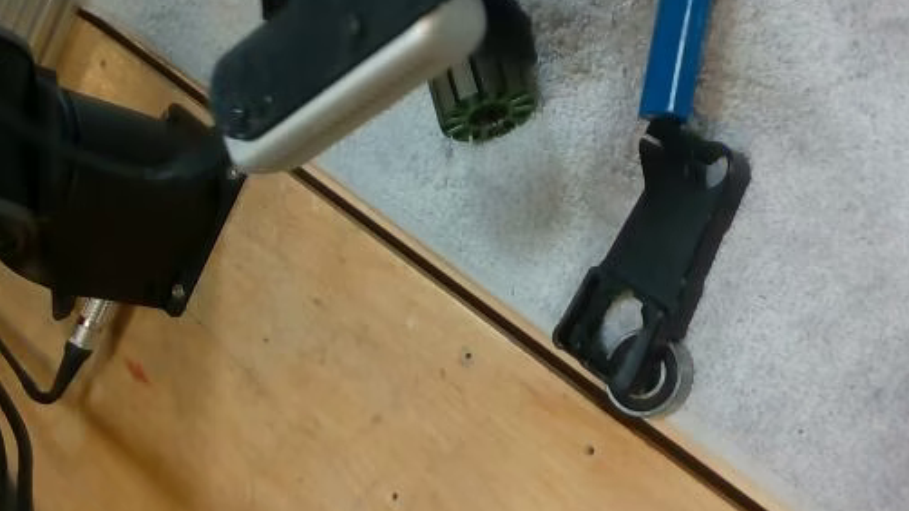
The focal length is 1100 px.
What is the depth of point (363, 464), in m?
0.480
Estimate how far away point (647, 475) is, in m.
0.394
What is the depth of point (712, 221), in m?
0.380
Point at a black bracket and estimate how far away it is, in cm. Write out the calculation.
Location: (660, 260)
Opposite edges: (609, 386), (718, 143)
Size in the image = √((718 − 609)² + (386 − 143)²) = 266 px
Real size ≈ 9.3 cm
Distance = focal length × real size ÷ size in the image = 1100 × 9.3 ÷ 266 = 38.5 cm
